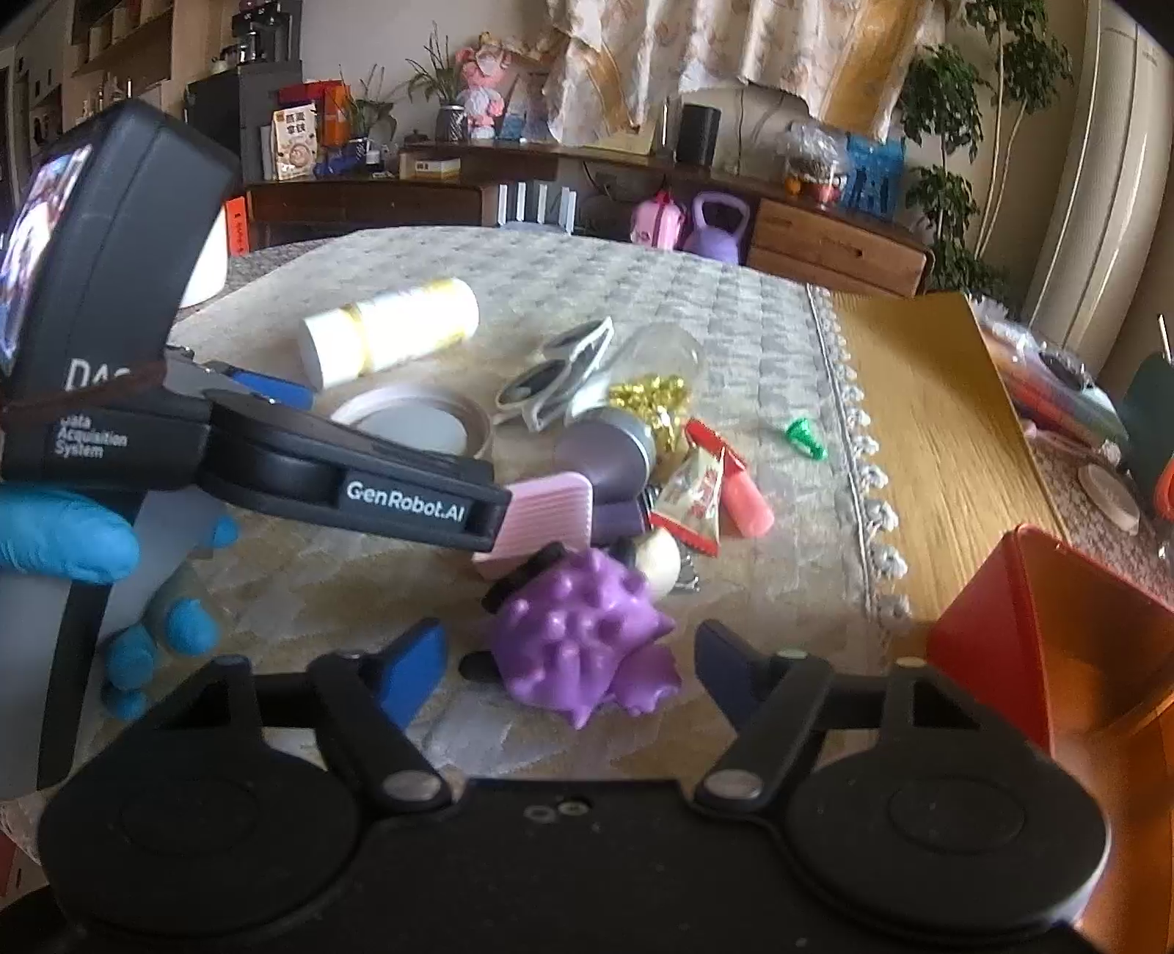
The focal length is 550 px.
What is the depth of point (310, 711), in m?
0.079
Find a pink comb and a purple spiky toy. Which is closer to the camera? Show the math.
Pink comb: pixel (548, 508), depth ~ 21.4 cm
Purple spiky toy: pixel (572, 641), depth ~ 14.0 cm
Comparison: 14.0 < 21.4
Closer to the camera: purple spiky toy
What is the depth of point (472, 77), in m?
1.470
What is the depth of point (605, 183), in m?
1.670
